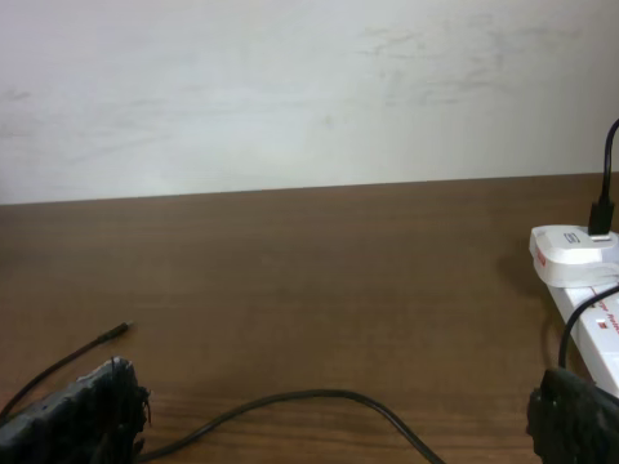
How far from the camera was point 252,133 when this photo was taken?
24.34 inches

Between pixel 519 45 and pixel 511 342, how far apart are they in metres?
0.387

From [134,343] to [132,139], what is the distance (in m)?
0.378

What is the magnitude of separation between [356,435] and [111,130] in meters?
0.577

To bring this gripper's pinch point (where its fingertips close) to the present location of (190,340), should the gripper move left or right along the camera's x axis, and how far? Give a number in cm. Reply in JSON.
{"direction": "left", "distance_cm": 11.1}

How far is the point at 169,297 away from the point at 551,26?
21.49 inches

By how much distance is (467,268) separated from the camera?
409 mm

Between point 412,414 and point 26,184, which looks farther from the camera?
point 26,184

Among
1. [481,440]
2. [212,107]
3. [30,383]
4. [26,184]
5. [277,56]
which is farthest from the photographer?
[26,184]

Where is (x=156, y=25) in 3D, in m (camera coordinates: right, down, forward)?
(-0.201, -0.273, 0.565)

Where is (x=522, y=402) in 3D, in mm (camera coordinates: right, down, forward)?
(143, 115, 270)

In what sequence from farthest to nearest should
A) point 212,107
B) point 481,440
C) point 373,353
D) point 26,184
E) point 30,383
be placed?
point 26,184 > point 212,107 > point 30,383 > point 373,353 > point 481,440

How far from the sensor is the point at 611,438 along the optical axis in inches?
2.56

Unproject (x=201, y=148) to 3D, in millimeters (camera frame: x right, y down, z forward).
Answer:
(-160, -125, 642)

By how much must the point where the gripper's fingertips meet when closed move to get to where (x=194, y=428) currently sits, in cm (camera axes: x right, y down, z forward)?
(-8.6, 10.1, 19.9)

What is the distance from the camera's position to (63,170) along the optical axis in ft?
2.291

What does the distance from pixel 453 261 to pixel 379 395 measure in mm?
184

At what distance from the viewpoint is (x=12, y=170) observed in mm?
713

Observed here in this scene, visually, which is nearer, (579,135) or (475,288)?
(475,288)

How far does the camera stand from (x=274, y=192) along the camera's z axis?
64.6 cm

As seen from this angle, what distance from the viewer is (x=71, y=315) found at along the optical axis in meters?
0.434

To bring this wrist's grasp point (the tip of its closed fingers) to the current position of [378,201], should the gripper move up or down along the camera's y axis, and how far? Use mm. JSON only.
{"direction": "up", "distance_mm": 76}

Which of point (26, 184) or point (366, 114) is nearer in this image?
point (366, 114)

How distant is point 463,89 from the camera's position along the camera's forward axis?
0.541 metres

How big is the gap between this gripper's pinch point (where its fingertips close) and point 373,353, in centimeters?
24.6

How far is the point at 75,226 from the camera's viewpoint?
62.9 cm

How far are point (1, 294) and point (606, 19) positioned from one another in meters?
0.774
